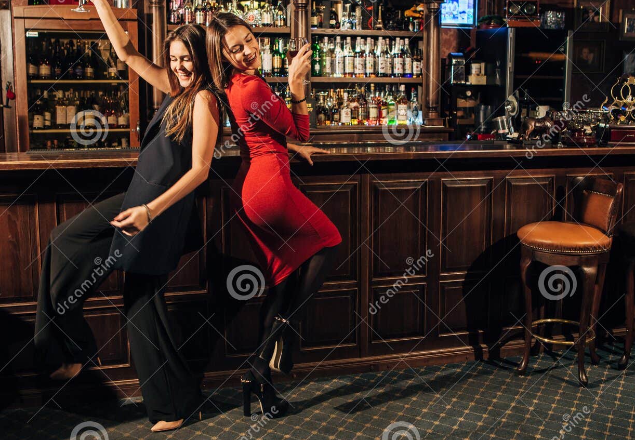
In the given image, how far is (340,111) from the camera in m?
6.25

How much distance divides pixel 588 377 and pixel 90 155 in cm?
269

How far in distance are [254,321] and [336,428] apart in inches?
29.7

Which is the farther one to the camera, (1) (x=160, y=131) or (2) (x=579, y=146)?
(2) (x=579, y=146)

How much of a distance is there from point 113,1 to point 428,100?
2875 millimetres

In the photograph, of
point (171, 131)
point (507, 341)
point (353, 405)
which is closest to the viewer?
point (171, 131)

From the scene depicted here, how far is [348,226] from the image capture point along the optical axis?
356 centimetres

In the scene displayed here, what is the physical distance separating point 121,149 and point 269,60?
93.7 inches

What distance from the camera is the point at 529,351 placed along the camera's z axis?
146 inches

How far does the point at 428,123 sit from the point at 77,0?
10.2 feet

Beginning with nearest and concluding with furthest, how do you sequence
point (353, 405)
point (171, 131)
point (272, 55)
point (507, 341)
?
point (171, 131) → point (353, 405) → point (507, 341) → point (272, 55)

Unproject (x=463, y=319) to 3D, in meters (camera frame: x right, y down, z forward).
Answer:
(0.79, 0.54, 3.85)

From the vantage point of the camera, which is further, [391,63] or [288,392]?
[391,63]

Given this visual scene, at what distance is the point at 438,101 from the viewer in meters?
6.35

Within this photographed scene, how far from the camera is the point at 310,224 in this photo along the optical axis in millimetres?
2989

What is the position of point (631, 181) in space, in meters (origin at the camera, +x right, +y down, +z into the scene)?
(1.79, -0.22, 4.02)

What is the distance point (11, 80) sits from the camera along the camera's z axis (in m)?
6.04

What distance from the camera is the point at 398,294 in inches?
146

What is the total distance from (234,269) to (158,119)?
0.93 m

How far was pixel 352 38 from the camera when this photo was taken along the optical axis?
626 cm

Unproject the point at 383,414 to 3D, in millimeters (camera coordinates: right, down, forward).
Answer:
(295, 867, 3157)

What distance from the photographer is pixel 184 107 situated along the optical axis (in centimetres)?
274

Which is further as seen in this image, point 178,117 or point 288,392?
point 288,392
